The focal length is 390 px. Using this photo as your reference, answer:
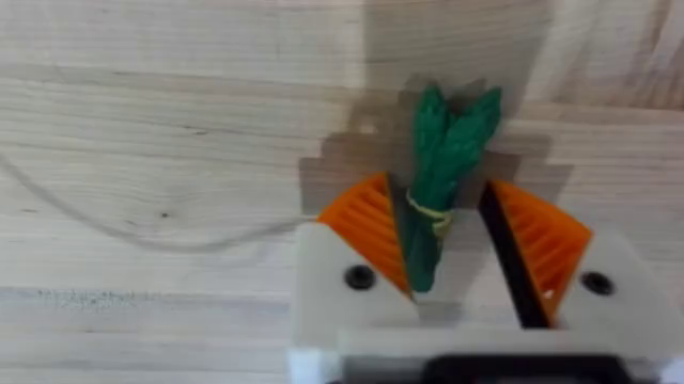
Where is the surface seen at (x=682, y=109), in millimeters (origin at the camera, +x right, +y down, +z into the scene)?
(144, -36, 163)

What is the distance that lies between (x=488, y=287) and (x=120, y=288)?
19.9 cm

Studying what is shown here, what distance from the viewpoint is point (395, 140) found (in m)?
0.168

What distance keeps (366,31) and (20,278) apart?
213mm

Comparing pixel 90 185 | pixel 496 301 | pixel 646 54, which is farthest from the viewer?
pixel 496 301

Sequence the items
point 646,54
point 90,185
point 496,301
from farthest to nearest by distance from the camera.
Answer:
point 496,301 > point 90,185 > point 646,54

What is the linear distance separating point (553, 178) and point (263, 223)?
137mm

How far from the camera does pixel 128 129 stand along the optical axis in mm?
164

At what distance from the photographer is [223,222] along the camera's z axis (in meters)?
0.188

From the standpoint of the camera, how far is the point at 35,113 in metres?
0.159

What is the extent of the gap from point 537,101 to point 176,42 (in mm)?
145

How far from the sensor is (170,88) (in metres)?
0.155

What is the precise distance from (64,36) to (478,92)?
0.526 feet

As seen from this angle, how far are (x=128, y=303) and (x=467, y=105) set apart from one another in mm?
202

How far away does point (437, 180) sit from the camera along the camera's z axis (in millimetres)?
177

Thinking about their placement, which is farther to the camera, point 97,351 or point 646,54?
point 97,351

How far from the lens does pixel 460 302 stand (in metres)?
0.219

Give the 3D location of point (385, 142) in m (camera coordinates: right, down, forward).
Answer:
(0.020, -0.023, 0.169)

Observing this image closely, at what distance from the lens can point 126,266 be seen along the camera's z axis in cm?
20.1

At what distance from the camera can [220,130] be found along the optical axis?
0.540ft

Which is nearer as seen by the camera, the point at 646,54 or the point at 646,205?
the point at 646,54

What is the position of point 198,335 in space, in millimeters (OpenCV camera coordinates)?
(-83, 82, 229)

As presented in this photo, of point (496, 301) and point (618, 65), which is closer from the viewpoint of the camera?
point (618, 65)
